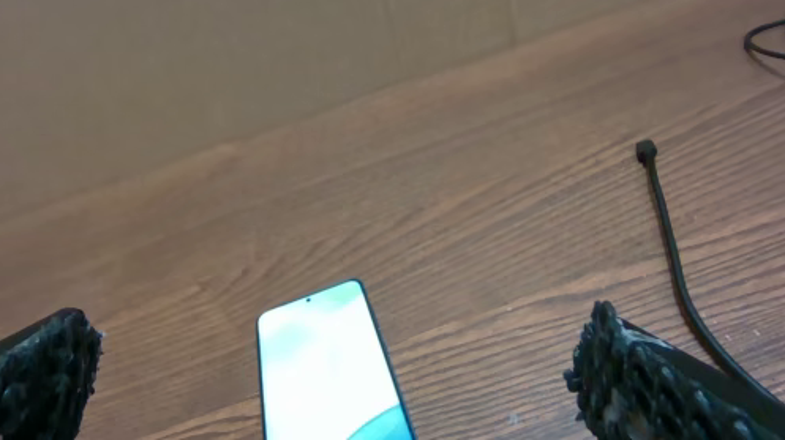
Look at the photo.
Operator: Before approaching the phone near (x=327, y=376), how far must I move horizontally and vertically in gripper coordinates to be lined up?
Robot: Left: 0.9 cm, down: 16.6 cm.
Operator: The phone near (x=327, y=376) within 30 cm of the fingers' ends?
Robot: Yes.
